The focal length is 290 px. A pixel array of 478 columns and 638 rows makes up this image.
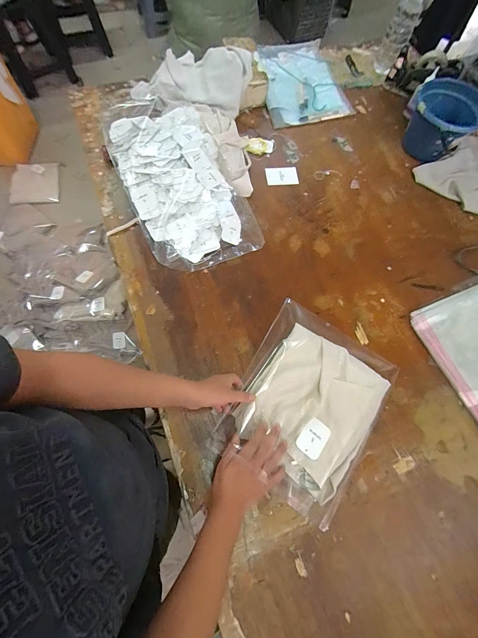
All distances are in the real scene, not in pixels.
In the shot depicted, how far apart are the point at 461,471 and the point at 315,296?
46.5 cm

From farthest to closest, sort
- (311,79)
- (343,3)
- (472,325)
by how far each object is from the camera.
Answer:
(343,3), (311,79), (472,325)

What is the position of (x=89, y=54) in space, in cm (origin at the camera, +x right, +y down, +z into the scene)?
(-98.7, -175.2, 190.8)

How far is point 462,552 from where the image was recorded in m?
0.535

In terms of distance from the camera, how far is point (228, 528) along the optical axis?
43.2 cm

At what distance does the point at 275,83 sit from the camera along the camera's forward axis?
903mm

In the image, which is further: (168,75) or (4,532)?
(168,75)

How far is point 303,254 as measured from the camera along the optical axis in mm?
755

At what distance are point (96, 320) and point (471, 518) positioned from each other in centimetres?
129.8

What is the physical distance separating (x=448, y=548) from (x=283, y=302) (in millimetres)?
568

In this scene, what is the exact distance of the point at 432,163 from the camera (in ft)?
2.748

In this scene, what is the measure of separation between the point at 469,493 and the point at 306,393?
1.215 ft

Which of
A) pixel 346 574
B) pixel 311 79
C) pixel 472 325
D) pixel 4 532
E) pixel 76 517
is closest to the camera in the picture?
pixel 4 532

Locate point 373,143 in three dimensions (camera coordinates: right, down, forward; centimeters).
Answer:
(41.1, -53.8, 88.1)

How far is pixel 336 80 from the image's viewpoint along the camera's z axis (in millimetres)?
943

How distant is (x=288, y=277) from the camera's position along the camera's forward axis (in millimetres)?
724

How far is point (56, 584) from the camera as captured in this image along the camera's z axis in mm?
211

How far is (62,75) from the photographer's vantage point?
1710 millimetres

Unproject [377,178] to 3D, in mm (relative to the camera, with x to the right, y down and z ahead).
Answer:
(399, -405, 834)

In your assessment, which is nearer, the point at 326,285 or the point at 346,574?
the point at 346,574

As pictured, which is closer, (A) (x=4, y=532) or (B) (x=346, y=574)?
(A) (x=4, y=532)

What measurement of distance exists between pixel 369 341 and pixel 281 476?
36.6 centimetres

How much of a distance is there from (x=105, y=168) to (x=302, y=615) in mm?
1083
